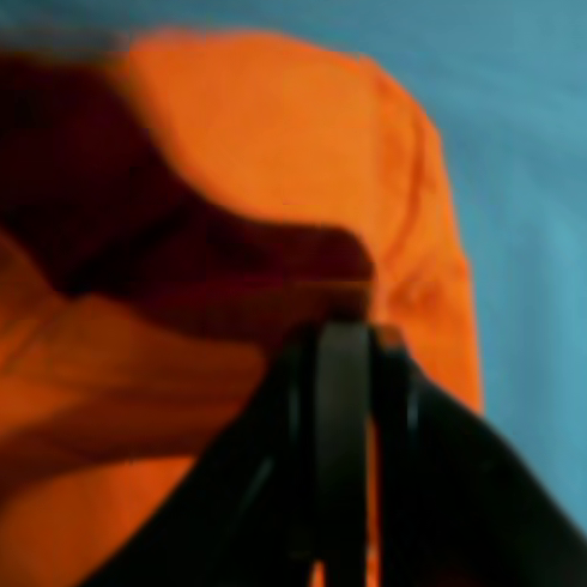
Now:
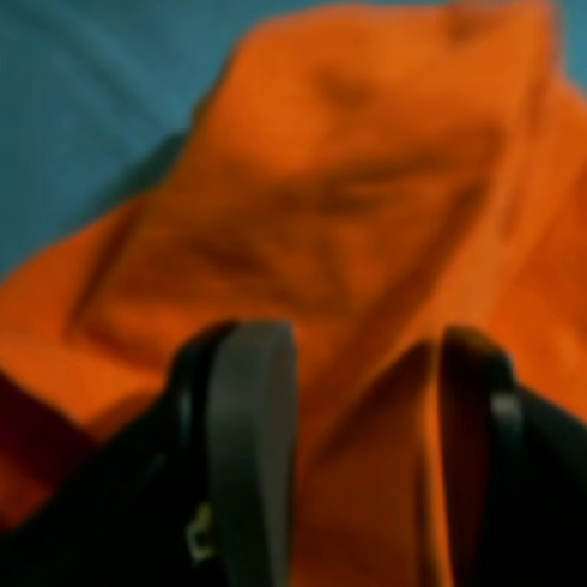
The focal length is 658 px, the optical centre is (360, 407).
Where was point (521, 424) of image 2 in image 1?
on the gripper
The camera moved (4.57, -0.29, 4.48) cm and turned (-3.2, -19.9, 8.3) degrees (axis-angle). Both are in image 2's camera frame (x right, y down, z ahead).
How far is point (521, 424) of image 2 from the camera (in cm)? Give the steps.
In image 1: it moves with the camera, so can't triangulate
Depth by eye ≈ 8.7 cm
